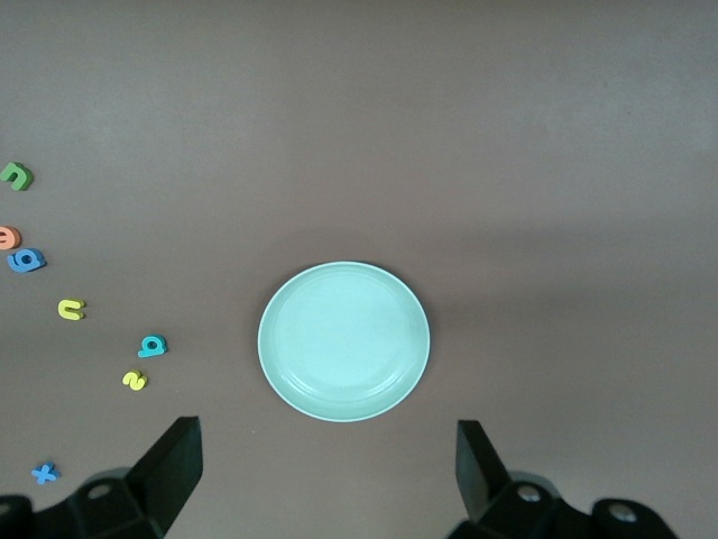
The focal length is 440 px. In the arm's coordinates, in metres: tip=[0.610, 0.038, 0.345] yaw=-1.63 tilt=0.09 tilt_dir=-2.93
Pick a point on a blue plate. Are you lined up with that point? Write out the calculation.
Blue plate: at (342, 341)
Where the gripper would land: (341, 264)
Offset right in the picture ≈ -0.001 m
Offset up in the picture ≈ -0.097 m
Picture right, in the arm's axes = (cos(yaw), sin(yaw)) = (cos(-1.63), sin(-1.63)) = (-0.059, -0.998)
Picture up, in the arm's axes = (-sin(yaw), cos(yaw)) = (0.998, -0.059)
Move = offset right · picture right + offset up · picture up = -0.001 · (-0.059, -0.998) + (-0.097) · (0.998, -0.059) = (-0.097, 0.007) m
Goal = tip + move = (0.610, 0.038) + (-0.097, 0.007) = (0.513, 0.045) m
Length of the move = √((-0.097)² + 0.007²) = 0.097 m
Lined up (within 0.02 m)? 0.097 ≥ 0.02, so no
